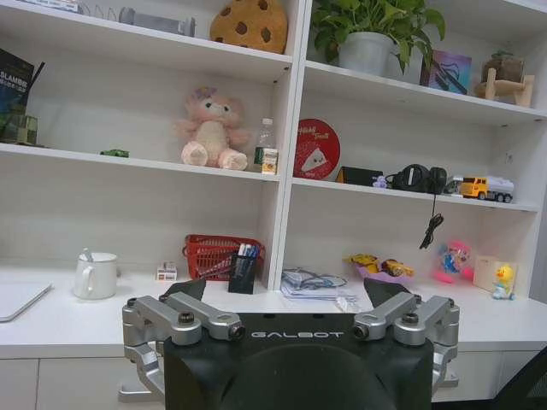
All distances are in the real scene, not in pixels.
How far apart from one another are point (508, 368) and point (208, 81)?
120.5 cm

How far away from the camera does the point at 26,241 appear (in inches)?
41.77

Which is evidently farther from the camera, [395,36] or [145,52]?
[395,36]

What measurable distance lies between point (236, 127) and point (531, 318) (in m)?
1.109

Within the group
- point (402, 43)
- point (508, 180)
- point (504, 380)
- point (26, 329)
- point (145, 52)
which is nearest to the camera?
point (26, 329)

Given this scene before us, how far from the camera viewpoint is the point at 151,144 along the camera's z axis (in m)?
1.124

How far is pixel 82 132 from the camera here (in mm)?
1072

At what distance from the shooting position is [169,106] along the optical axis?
3.694ft

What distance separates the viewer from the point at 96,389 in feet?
1.973

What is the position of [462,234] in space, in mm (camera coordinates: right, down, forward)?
(840, 117, 1446)

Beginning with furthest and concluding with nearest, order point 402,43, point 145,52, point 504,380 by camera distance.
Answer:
point 402,43 > point 145,52 > point 504,380

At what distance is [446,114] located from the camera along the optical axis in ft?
4.309

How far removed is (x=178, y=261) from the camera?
1176 mm

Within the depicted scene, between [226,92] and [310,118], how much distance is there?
31.9 cm

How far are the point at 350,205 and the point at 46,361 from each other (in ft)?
3.467

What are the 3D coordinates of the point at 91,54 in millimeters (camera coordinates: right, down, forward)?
(-564, -487, 1051)

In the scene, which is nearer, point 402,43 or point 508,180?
point 402,43

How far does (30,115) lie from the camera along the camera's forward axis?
932 mm

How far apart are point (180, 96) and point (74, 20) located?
0.364 meters

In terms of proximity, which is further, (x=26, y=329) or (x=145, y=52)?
(x=145, y=52)

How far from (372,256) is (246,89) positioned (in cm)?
77.0

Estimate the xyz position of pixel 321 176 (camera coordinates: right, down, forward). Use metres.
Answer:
(0.185, -0.111, 1.191)

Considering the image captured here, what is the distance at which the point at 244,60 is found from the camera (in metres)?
0.976
